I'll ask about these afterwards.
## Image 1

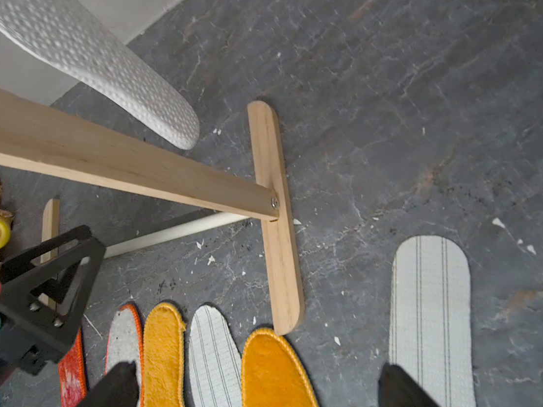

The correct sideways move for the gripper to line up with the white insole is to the left.
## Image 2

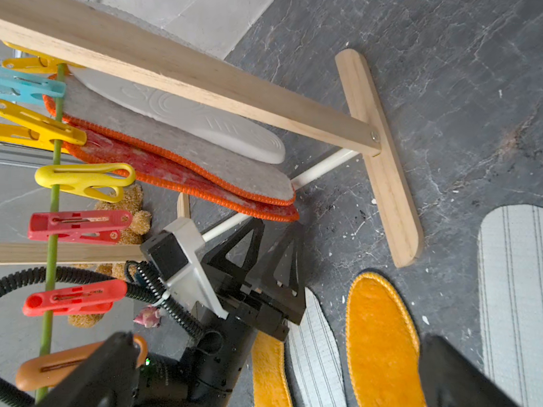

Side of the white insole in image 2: right.
